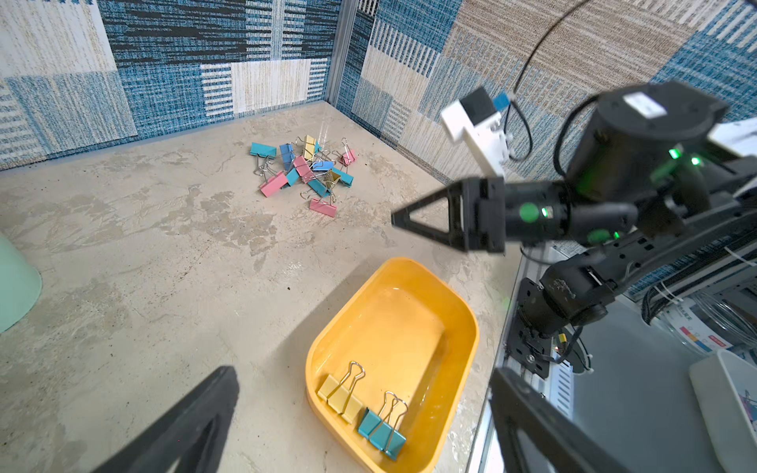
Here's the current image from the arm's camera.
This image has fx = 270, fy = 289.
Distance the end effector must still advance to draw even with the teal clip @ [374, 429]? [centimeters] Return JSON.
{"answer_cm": 10.9}

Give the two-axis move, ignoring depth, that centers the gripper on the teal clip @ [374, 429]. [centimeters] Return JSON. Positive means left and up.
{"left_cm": -1.0, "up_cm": -23.6}

